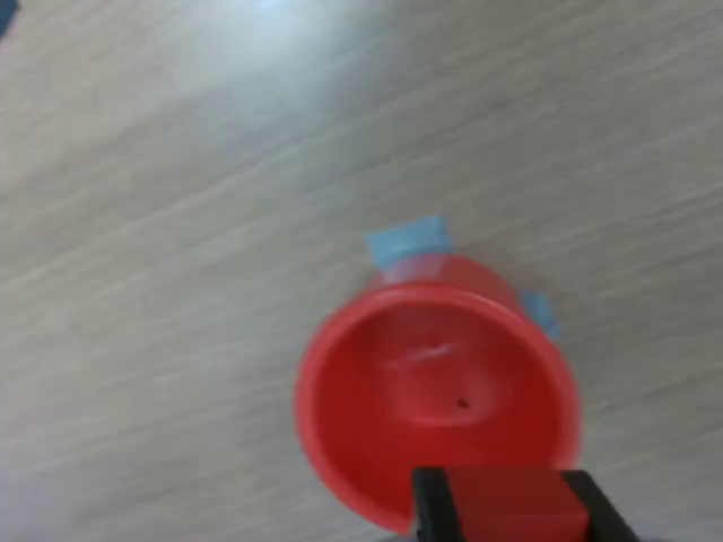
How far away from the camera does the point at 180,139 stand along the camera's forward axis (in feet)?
0.96

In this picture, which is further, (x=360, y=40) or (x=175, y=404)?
(x=175, y=404)

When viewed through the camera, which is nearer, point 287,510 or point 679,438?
point 679,438

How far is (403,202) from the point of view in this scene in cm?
28.7

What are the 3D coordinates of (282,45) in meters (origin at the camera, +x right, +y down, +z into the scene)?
(-0.031, -0.091, 0.276)

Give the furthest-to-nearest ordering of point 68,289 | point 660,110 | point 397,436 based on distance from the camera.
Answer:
point 68,289 > point 397,436 > point 660,110

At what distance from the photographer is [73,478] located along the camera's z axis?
0.35 metres

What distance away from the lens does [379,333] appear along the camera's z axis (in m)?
0.30

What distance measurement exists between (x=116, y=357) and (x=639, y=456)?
0.24m

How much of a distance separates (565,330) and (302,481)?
144 mm

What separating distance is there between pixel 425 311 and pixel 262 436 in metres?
0.10

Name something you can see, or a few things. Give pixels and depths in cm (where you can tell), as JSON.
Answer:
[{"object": "held red cube", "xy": [514, 497]}, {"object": "red bin", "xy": [436, 384], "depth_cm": 30.1}]

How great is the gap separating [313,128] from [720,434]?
215 millimetres

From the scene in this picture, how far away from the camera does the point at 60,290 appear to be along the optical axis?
0.32m

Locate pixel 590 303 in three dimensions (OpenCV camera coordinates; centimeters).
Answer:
(9.6, 1.2, 28.8)

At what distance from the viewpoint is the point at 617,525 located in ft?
0.43

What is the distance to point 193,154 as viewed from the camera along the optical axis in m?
0.29

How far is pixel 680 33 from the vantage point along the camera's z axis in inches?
10.03
